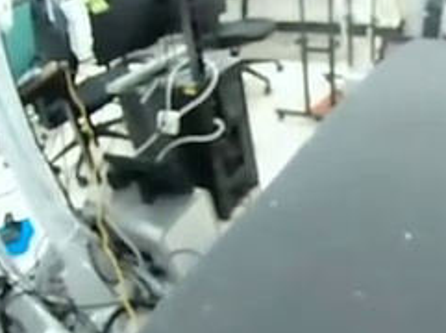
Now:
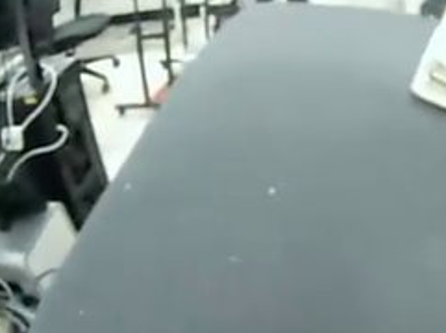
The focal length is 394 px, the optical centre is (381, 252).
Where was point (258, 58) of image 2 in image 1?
[414, 98]
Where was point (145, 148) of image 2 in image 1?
[294, 171]
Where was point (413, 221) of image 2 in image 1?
out of view
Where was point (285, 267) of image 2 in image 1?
[402, 312]
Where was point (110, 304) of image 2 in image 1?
[233, 308]
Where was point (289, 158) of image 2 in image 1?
[429, 207]
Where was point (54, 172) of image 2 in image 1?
[205, 162]
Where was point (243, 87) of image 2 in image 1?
[396, 127]
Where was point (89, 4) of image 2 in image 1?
[256, 8]
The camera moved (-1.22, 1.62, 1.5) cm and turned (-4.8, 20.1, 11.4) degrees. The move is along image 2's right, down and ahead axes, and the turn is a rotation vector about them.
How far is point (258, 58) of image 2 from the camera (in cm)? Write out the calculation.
In image 1: (414, 98)
Lens distortion: too large to triangulate
Depth by eye ~ 46.7 cm
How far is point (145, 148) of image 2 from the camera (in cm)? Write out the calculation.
In image 1: (294, 171)
Lens distortion: too large to triangulate
Depth by eye ~ 30.8 cm
